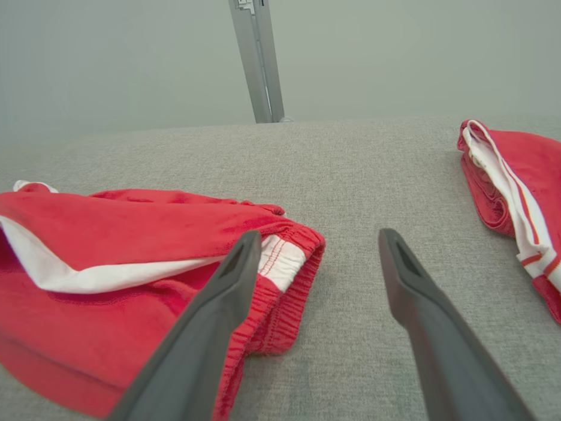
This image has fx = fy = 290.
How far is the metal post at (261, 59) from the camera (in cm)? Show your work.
Real size ~ 7.2 cm
Edges: (242, 62), (276, 57)
Apparent size = sqrt((276 - 242)**2 + (62 - 57)**2) = 34 px
Distance from the camera = focal length * real size / apparent size = 290 * 7.2 / 34 = 61.4 cm
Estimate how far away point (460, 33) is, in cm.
53.3
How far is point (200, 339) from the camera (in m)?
0.068
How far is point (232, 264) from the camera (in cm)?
9.1
